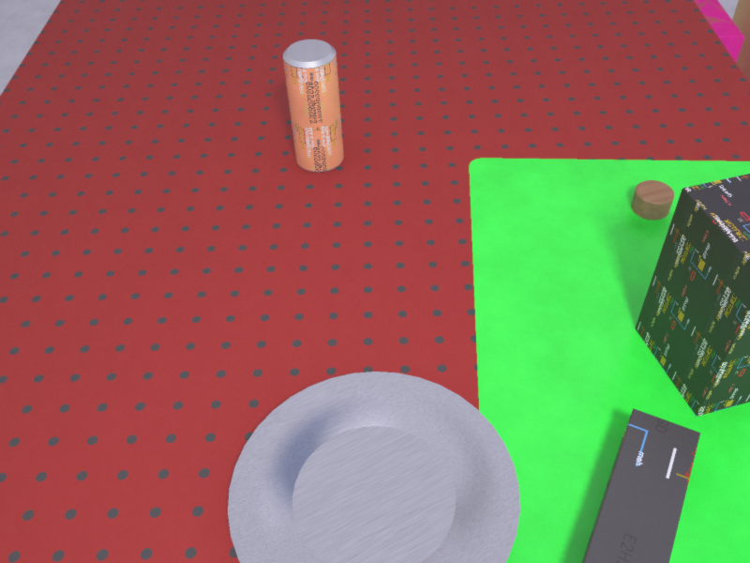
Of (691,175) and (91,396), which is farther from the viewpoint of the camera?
(691,175)

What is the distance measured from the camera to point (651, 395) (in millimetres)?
597

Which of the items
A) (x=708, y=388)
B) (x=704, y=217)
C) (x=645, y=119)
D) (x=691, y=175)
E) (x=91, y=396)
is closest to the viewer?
(x=704, y=217)

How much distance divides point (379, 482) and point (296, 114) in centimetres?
39.7

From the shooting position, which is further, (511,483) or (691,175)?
(691,175)

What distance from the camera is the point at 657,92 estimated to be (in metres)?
0.906

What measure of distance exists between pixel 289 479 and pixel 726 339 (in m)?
0.330

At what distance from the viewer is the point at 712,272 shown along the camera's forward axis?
0.522 meters

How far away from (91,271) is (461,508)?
0.423m

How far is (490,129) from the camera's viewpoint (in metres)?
0.863

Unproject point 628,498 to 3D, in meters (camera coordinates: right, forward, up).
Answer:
(0.169, 0.494, -0.145)

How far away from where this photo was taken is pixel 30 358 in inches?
25.36

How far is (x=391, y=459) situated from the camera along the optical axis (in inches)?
22.03

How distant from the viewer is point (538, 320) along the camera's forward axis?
2.154 ft

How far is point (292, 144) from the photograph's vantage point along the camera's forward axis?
0.855 metres

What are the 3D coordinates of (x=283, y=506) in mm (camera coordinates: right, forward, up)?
(-66, 533, -162)

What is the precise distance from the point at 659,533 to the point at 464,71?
0.647 meters
